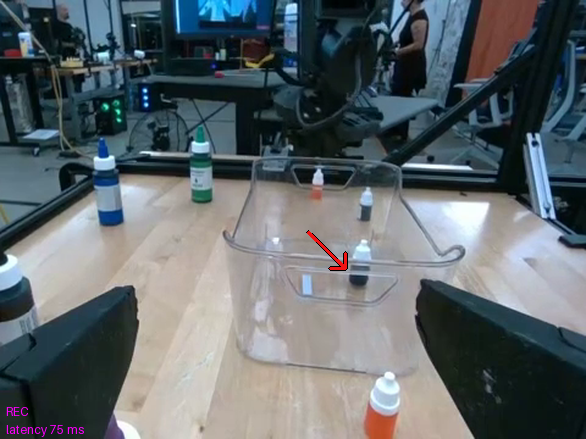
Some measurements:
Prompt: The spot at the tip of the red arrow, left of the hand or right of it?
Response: right

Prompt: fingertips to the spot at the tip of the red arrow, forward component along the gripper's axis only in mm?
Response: around 127 millimeters

